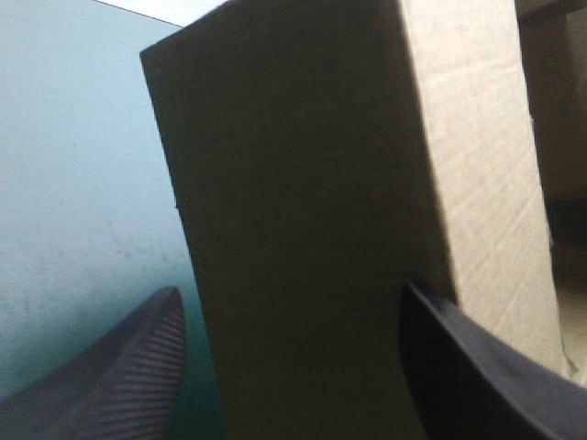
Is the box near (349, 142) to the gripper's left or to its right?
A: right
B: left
A
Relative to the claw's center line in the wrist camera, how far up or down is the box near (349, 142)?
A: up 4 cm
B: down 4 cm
A
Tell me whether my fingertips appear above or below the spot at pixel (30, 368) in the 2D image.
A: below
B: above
B
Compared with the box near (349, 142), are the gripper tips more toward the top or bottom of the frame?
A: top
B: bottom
B
